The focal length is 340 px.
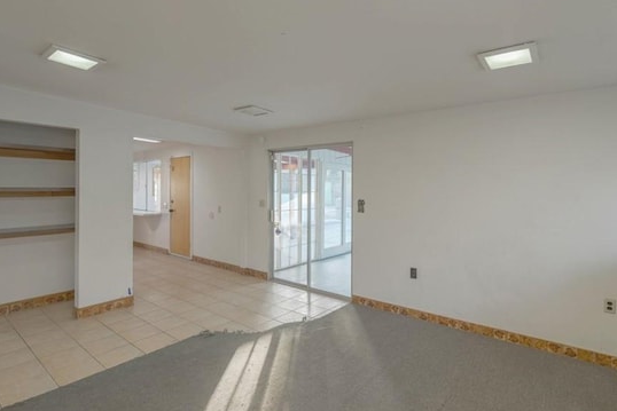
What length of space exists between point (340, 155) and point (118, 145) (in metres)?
3.01

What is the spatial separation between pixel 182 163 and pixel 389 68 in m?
5.34

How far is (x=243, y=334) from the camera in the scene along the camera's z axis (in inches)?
134

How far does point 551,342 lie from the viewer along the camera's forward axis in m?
3.10

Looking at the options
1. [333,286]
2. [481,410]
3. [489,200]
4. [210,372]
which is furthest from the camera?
[333,286]

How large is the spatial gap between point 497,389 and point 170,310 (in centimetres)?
333

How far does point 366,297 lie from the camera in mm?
4281

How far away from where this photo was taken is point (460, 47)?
81.7 inches

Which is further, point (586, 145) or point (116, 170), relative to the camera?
point (116, 170)

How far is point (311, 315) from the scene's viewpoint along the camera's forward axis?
398 centimetres

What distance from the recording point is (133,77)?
2666 millimetres

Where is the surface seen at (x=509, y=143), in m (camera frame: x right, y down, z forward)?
(1.94, -0.60, 3.22)

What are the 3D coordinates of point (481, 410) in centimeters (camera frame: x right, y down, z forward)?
(114, 135, 230)

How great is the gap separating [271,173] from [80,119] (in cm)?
255

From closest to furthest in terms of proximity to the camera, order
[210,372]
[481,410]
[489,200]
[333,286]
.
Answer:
[481,410], [210,372], [489,200], [333,286]

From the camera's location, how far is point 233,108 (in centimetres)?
363

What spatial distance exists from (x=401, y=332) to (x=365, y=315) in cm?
55

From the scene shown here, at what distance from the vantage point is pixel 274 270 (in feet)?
17.8

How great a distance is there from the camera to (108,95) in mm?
3225

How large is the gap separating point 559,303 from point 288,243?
3.53 metres

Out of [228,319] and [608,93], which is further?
[228,319]

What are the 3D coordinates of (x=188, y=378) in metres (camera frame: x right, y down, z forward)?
(-0.91, 1.31, 2.63)

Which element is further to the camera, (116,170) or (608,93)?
(116,170)
